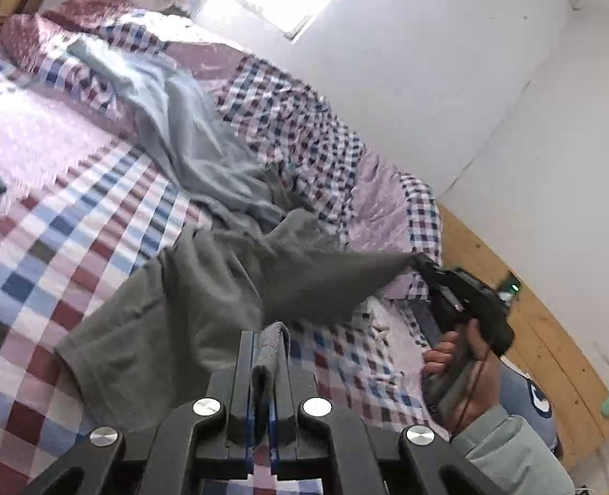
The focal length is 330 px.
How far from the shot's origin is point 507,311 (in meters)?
0.357

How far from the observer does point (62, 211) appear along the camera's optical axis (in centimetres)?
28.8

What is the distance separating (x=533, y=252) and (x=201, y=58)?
1459 mm

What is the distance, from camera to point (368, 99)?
1.445m

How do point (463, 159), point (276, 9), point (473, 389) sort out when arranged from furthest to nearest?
point (463, 159), point (276, 9), point (473, 389)

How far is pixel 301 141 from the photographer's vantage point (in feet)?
3.376

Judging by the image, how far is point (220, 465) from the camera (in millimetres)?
65

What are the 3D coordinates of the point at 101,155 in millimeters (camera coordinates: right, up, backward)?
(-344, 163, -478)

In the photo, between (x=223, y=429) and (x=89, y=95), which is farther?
(x=89, y=95)

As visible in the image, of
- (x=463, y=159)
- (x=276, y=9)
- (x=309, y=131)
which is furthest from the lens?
(x=463, y=159)

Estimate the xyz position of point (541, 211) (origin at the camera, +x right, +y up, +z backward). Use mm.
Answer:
(1108, 171, -1242)

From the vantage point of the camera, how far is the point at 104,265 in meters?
0.285

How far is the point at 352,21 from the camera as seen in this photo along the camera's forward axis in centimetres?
123.4

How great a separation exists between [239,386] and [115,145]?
2.013 feet

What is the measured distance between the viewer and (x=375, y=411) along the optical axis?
452 mm

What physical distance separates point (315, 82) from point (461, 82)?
81.1cm

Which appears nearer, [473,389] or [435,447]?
[435,447]

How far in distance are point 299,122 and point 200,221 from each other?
1.978 feet

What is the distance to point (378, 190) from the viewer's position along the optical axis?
1.153 m

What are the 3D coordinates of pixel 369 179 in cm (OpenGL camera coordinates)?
(23.9, 24.4, -117.5)

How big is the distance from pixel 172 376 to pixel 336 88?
56.74 inches

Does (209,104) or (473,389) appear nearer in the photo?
(473,389)

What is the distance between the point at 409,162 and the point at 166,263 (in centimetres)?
158.1
